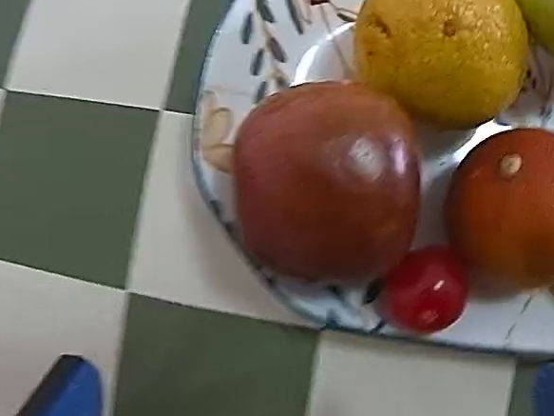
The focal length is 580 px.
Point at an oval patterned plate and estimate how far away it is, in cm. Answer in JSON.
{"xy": [287, 31], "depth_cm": 22.5}
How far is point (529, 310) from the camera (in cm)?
20.8
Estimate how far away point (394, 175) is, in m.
0.165
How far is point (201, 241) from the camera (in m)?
0.230
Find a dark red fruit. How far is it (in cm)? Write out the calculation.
Location: (424, 298)
Edges: (407, 328), (447, 248)
Size in the image = sqrt((447 - 407)**2 + (328 - 248)**2) = 89 px
Actual size ~ 3.0 cm
Depth = focal length * actual size / size in the image = 580 * 3.0 / 89 = 19.6 cm
